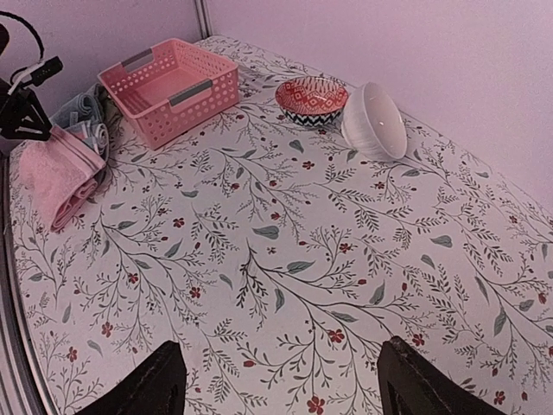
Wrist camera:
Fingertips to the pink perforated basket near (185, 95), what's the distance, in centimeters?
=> 43.3 cm.
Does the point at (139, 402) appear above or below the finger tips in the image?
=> Below.
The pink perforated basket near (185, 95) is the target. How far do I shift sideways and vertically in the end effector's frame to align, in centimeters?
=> Left 14.7 cm, up 6.2 cm.
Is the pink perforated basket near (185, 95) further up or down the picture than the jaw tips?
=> Up.
